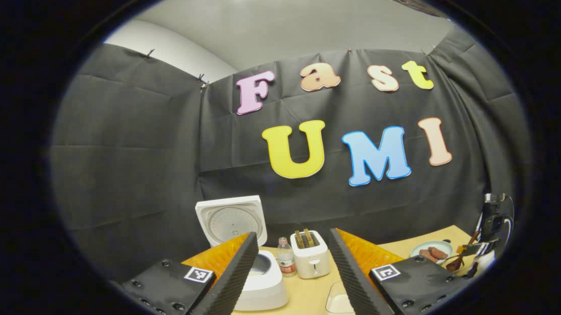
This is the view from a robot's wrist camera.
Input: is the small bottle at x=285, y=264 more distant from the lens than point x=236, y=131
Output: no
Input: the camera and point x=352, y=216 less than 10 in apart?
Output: no
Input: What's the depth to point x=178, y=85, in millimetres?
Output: 1003 mm
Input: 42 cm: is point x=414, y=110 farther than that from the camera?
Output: yes
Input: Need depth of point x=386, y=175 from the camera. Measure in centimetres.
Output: 72.6 cm
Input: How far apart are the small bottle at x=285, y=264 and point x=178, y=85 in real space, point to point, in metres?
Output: 1.516 m
